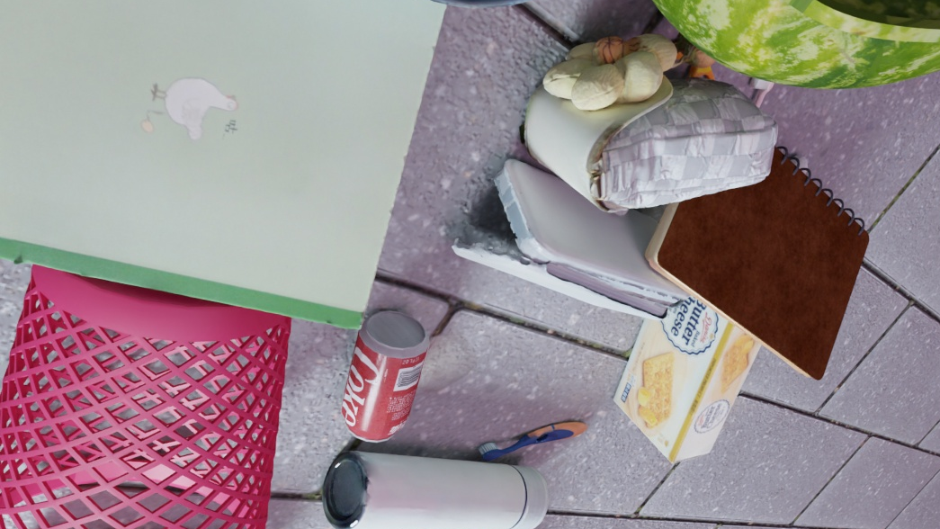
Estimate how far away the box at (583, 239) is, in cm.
66.9
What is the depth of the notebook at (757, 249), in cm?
73.0
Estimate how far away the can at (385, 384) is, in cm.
64.2
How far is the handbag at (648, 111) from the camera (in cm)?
59.4
